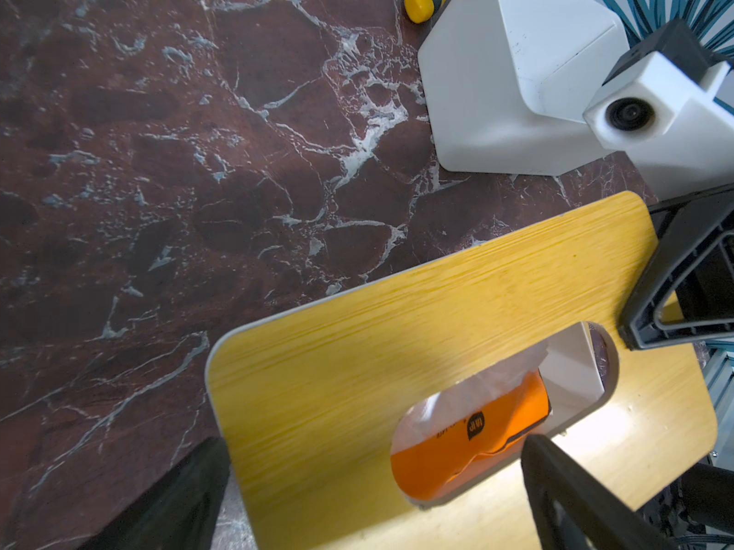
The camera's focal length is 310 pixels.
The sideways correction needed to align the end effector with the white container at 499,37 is 90 mm to the right.
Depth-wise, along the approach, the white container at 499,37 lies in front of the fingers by 207 mm.
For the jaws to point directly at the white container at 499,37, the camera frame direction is up.
